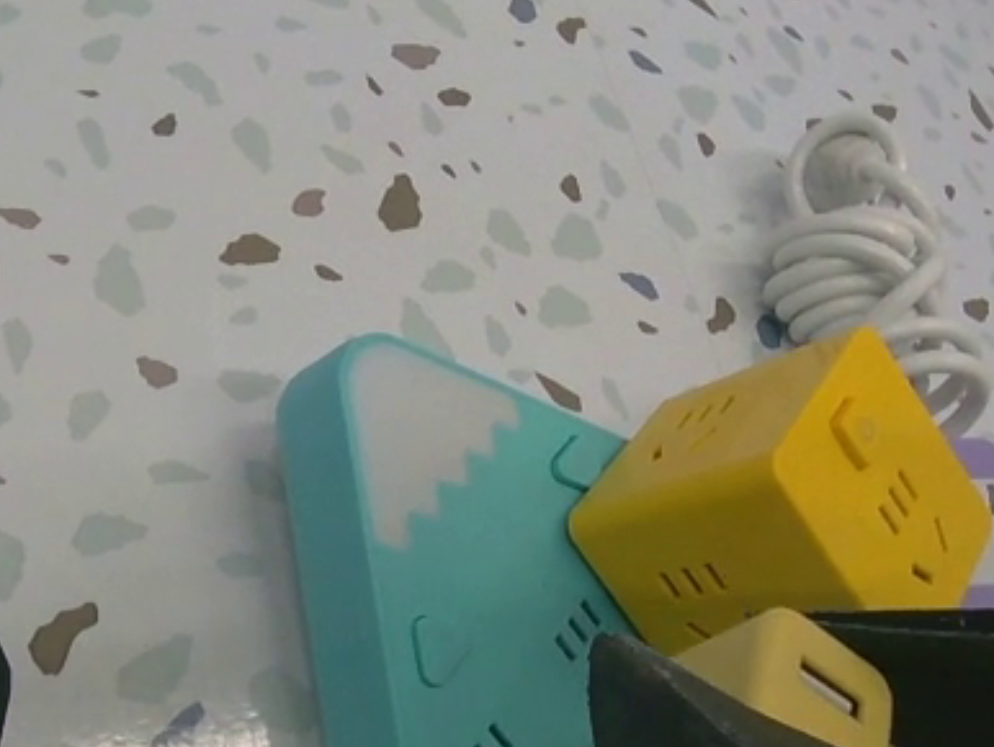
(1) nearest to the jaws — the yellow plug at pixel (x=799, y=482) or the teal power strip?
Solution: Among the yellow plug at pixel (x=799, y=482) and the teal power strip, the end effector's fingertips are closer to the teal power strip.
